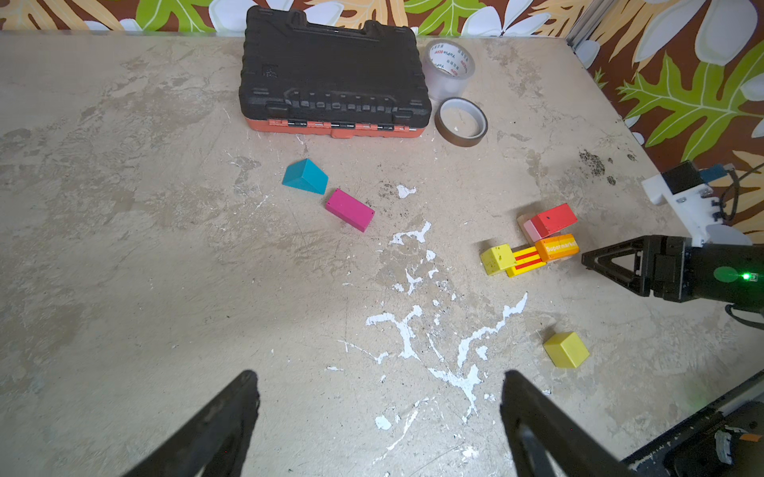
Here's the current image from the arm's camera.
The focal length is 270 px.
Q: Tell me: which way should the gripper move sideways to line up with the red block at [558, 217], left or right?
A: right
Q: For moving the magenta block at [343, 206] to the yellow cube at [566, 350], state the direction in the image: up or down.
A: down
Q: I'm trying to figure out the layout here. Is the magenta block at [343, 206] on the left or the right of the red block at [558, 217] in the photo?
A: left
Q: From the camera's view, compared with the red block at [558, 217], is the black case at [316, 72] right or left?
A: left
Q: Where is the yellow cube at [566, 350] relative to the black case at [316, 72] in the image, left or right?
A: right
